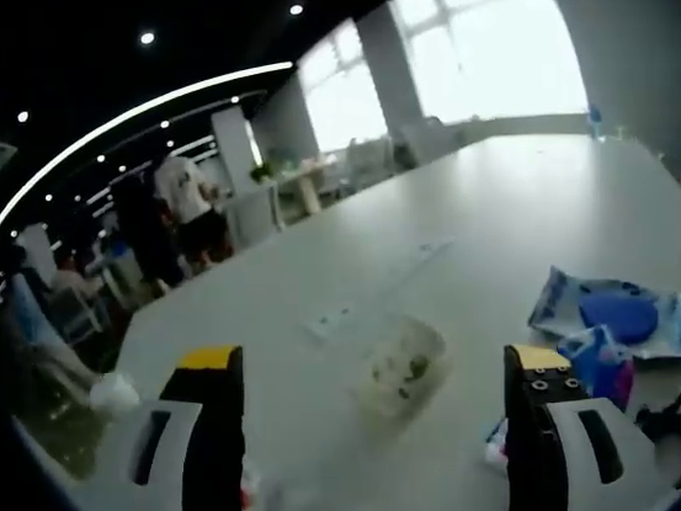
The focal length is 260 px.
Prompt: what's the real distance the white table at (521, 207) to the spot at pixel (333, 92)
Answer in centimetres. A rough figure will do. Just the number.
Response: 377

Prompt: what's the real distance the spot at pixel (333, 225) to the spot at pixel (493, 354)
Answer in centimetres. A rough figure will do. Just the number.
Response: 61

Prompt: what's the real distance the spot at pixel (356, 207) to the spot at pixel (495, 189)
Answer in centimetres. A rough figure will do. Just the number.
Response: 45

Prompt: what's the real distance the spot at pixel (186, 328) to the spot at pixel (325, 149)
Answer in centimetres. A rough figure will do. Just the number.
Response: 425

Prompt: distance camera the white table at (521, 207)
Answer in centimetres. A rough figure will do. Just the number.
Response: 47

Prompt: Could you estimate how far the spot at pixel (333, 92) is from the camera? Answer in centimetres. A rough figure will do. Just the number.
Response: 339

